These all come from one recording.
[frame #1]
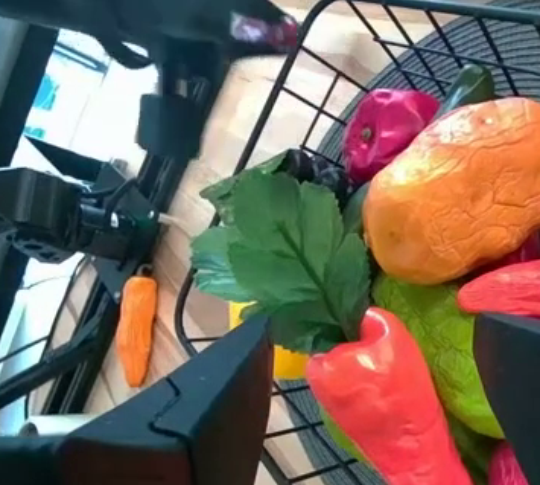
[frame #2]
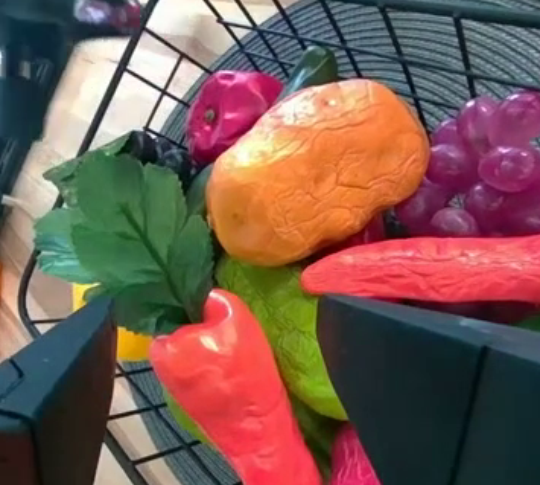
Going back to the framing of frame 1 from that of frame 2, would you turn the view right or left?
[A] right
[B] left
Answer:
B
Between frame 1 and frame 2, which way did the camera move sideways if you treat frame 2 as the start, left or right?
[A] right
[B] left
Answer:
B
